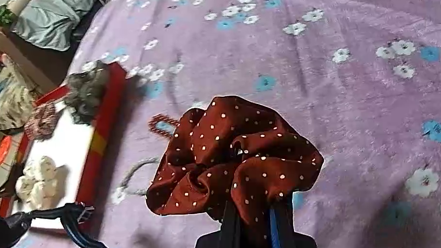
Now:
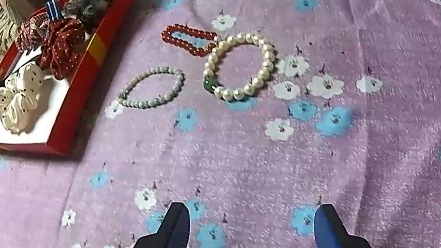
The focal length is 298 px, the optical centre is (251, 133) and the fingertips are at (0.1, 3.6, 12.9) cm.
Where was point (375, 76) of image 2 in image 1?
[324, 152]
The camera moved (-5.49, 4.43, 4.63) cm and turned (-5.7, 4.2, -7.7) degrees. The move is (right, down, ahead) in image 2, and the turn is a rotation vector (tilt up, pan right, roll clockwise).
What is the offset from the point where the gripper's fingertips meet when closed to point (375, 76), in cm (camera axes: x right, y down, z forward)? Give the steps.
Match in image 1: (324, 152)
Lens distortion: too large to triangulate
Depth by eye ≈ 22.2 cm
Right of the camera ≈ 10.0 cm
Down from the camera ≈ -4.6 cm
Offset = (right, down, depth) - fingertips = (10.0, -4.6, 22.2) - (0.1, 3.6, 12.9) = (9.9, -8.2, 9.3) cm
Would the fingertips close on that exact spot? no
